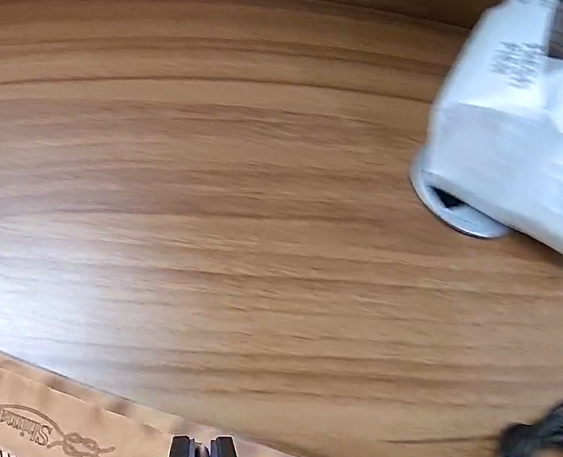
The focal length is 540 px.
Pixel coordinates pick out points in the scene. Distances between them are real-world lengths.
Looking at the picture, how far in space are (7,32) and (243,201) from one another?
0.20 meters

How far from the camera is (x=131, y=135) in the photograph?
10.33 inches

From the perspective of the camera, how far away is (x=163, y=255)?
0.23m

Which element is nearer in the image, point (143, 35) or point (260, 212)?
point (260, 212)

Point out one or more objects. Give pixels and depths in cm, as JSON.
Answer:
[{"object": "white tissue pack", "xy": [541, 150], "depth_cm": 21.8}]

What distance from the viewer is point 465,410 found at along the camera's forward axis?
0.679 ft

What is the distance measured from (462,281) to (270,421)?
0.360ft

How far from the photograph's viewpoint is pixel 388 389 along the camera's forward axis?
0.682 feet

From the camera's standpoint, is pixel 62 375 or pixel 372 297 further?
pixel 372 297

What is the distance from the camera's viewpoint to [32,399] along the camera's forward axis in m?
0.18

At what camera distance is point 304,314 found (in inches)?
8.69

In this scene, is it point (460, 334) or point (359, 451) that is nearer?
point (359, 451)

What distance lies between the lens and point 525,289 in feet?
0.81

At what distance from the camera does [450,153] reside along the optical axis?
0.819 ft

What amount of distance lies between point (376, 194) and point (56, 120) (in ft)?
0.54

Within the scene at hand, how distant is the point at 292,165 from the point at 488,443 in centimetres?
15.3

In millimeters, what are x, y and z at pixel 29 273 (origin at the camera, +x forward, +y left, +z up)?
(213, 105, -17)

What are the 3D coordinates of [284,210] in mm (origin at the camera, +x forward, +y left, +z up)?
(248, -1, 8)
